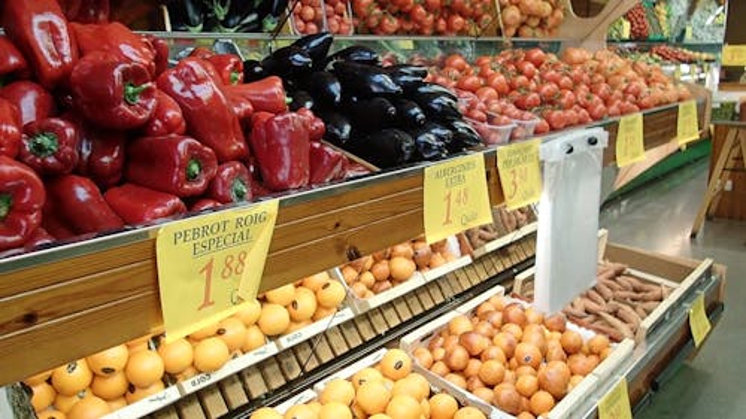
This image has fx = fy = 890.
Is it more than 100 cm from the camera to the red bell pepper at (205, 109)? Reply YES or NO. YES
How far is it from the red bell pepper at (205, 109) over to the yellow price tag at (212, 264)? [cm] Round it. It's about 28 cm.
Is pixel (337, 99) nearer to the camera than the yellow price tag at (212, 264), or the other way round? The yellow price tag at (212, 264) is nearer.
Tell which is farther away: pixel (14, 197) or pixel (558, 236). The more distant is pixel (558, 236).
